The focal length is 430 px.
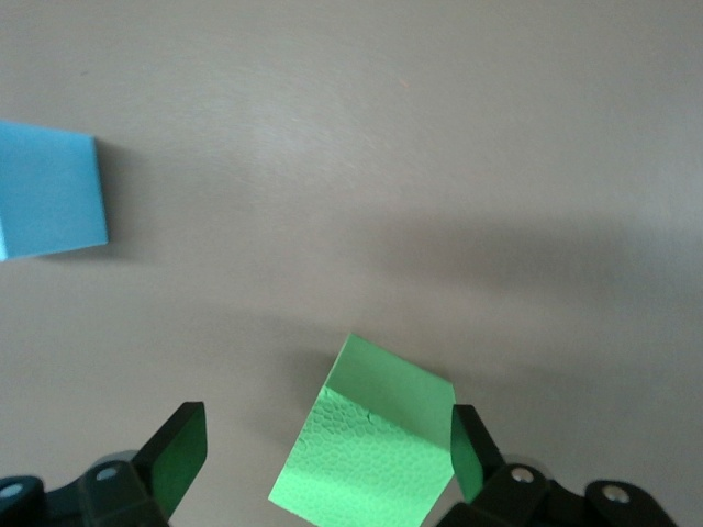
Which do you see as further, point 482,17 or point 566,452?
point 566,452

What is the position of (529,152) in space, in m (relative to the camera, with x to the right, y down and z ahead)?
(0.080, -0.053, 0.193)

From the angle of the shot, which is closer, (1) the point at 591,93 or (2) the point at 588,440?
(1) the point at 591,93

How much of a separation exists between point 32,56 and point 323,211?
17.5cm

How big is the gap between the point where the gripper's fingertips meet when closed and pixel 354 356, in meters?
0.043

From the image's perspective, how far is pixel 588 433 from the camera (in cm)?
21.2

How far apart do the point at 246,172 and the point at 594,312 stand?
183mm

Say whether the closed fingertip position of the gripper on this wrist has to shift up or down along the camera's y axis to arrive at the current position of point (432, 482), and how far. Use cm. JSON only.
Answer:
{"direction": "down", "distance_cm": 2.1}

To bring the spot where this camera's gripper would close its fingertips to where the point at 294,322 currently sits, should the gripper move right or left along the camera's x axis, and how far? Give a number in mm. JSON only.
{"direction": "left", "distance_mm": 22}

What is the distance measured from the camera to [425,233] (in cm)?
20.7

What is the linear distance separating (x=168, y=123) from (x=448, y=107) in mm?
141

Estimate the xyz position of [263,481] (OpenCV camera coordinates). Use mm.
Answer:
(-54, 125, 249)

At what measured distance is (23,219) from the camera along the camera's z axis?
18.7 centimetres

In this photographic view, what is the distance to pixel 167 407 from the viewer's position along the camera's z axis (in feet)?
0.819

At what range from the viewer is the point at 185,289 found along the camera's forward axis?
0.766 feet

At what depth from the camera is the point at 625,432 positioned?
20.9 cm

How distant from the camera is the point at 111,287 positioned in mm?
241

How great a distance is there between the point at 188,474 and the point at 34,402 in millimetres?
196

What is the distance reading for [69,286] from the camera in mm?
245

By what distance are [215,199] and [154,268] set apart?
0.178 feet

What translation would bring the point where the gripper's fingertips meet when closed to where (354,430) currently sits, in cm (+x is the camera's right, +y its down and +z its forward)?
(1.0, 0.1, 0.2)

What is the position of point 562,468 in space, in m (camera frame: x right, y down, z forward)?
(0.107, 0.103, 0.218)

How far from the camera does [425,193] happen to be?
204 mm

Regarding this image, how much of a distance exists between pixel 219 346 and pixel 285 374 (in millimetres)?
40

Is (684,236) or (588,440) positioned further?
(588,440)
